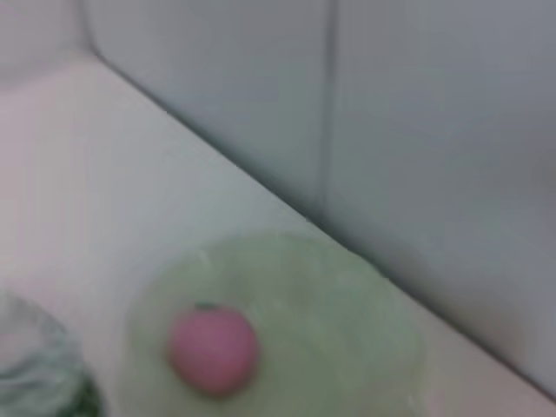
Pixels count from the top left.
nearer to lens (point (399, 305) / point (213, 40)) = point (399, 305)
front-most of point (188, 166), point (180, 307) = point (180, 307)
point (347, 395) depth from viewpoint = 39.9 cm
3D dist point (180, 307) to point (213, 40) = 25.9 cm
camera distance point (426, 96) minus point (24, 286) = -10.1 cm
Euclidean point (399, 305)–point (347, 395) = 7.9 cm
